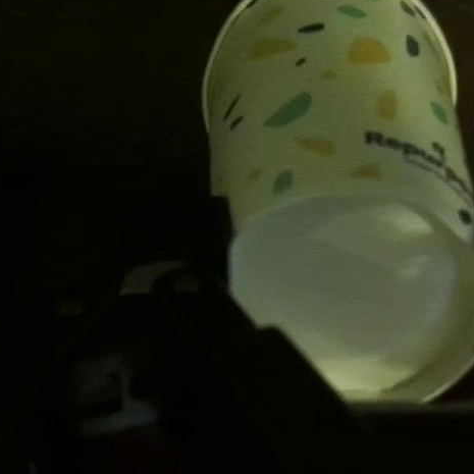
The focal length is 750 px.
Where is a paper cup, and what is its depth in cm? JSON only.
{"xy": [338, 169], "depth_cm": 15.1}
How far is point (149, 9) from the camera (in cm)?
25.1
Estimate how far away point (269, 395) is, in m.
0.09
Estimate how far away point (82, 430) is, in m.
0.12
